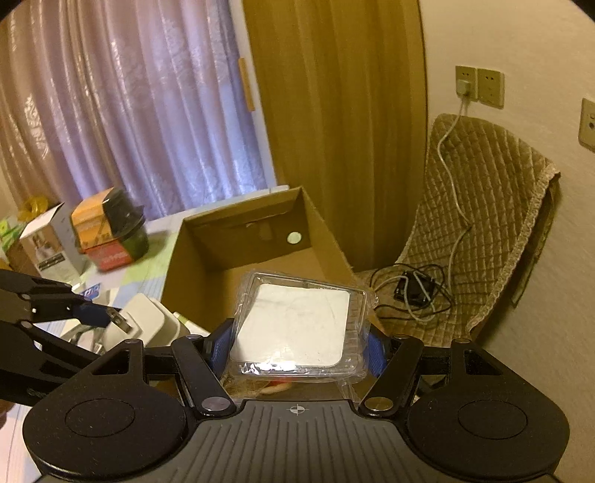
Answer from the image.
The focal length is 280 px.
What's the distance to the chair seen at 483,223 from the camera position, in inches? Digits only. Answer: 21.1
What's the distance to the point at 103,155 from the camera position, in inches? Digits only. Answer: 47.9
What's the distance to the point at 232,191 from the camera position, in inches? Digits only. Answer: 63.9
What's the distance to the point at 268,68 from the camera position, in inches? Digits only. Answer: 22.6
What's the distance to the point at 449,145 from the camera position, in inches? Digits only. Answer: 23.6
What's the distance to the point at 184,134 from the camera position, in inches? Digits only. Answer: 53.2
